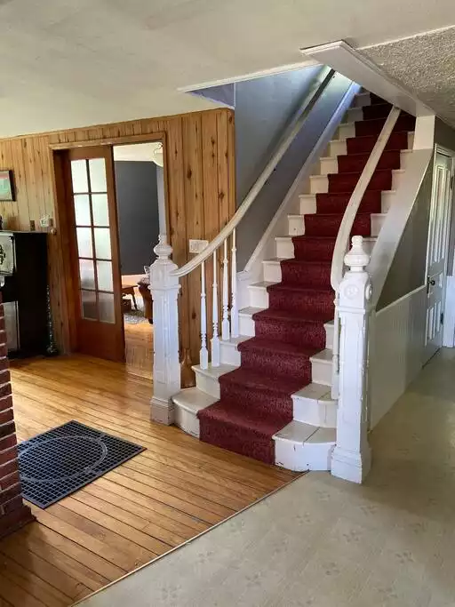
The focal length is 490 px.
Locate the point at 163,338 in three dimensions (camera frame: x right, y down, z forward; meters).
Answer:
(-0.45, 0.24, 3.39)

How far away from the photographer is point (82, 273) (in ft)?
16.5

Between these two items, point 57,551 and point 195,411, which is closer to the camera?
point 57,551

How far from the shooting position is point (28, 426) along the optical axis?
3.44m

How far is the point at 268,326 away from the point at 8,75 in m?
2.27

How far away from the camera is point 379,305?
120 inches

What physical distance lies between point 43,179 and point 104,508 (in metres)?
3.54

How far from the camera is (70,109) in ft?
12.1

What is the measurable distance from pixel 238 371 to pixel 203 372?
0.82 feet

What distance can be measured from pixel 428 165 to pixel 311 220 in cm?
99

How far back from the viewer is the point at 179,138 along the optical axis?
12.2ft

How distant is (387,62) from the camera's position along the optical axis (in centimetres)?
235

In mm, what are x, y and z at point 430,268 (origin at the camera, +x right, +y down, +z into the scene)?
(1781, -304, 4285)

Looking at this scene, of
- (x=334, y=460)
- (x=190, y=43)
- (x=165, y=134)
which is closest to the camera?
(x=190, y=43)

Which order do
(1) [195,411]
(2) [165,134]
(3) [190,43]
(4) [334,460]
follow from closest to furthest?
(3) [190,43] → (4) [334,460] → (1) [195,411] → (2) [165,134]

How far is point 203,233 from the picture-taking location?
375cm

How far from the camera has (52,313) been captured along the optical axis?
16.9 feet

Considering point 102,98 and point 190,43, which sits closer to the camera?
point 190,43

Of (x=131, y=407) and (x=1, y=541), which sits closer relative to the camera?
(x=1, y=541)

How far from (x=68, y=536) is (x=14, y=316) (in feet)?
10.1

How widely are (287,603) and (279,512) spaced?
55 centimetres

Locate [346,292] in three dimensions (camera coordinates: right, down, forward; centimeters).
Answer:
(61, -5, 251)

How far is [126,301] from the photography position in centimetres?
717
